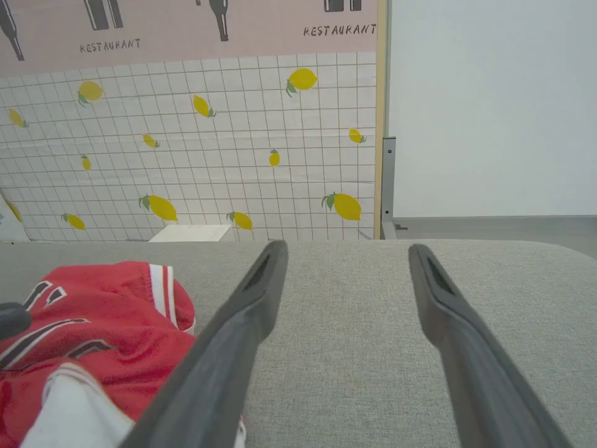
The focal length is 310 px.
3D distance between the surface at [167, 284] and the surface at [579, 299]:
39.1 cm
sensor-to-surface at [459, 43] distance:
81.3 cm
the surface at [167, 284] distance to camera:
25.6 cm
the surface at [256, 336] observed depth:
8.2 cm
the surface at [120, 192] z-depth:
103.7 cm
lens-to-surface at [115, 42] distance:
82.1 cm
